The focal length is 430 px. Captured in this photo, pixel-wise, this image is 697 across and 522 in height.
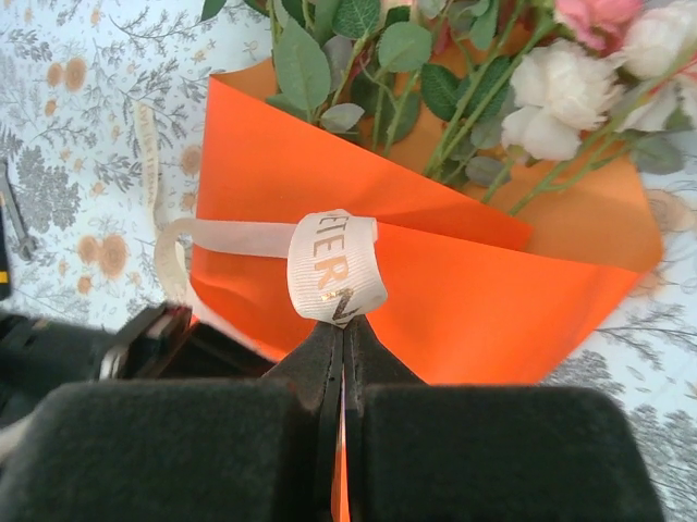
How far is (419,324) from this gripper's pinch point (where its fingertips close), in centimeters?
11.5

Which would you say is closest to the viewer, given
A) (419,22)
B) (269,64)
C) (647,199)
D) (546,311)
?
(546,311)

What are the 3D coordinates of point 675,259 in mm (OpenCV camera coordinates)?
(179, 0, 234)

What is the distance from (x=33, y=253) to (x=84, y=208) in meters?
0.11

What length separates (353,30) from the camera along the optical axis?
10.49 inches

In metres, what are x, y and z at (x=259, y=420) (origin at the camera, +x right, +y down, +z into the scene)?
(-0.007, 0.012, 0.033)

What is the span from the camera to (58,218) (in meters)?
0.49

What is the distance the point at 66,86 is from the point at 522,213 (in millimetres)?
519

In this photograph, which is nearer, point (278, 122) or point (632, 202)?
point (632, 202)

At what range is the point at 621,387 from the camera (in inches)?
9.56

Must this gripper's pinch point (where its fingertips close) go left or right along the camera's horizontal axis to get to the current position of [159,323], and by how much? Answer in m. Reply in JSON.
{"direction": "left", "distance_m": 0.103}

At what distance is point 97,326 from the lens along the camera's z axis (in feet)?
1.48

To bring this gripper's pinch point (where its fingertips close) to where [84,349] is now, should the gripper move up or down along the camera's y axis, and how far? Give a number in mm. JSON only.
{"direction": "down", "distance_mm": 25}

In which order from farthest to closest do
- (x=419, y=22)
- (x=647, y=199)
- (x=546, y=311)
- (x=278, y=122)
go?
1. (x=278, y=122)
2. (x=419, y=22)
3. (x=647, y=199)
4. (x=546, y=311)

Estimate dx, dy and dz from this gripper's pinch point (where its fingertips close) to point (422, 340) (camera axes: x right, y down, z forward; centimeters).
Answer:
(4.4, 2.9, 10.4)

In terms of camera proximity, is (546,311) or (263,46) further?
(263,46)

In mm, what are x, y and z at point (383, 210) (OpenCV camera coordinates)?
(22, -32, 278)

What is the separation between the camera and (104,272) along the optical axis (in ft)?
1.48

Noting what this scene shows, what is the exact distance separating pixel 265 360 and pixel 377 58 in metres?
0.21

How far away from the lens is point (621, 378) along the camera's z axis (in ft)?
0.80

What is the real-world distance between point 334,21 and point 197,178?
0.20 m

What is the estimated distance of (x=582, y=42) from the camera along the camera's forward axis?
8.44 inches

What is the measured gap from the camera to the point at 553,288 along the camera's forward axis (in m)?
0.21

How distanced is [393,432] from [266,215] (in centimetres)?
28.4

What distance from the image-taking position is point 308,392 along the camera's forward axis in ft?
0.24

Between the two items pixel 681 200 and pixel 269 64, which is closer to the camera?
pixel 681 200

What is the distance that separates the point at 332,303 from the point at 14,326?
0.19m
